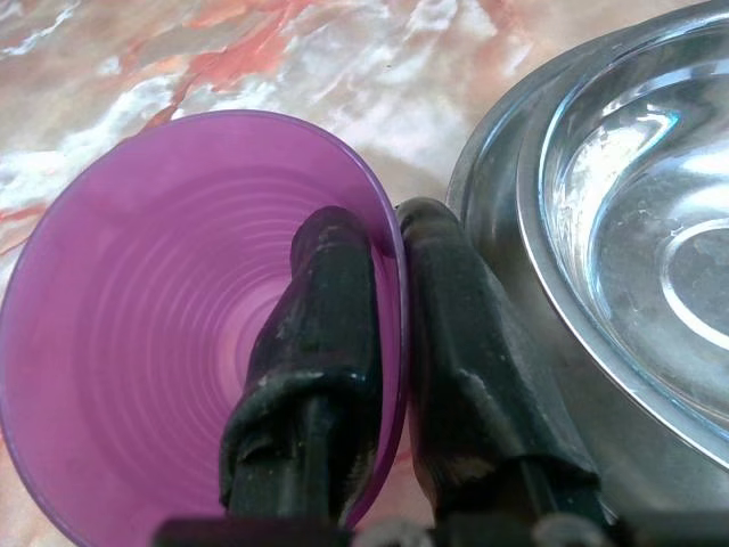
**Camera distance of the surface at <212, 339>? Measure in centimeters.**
14.8 cm

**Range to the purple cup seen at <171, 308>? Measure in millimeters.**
139 mm

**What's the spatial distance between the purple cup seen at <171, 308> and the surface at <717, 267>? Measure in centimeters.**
17.2 cm

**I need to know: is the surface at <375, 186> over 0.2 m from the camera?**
no

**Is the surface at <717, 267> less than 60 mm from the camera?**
no

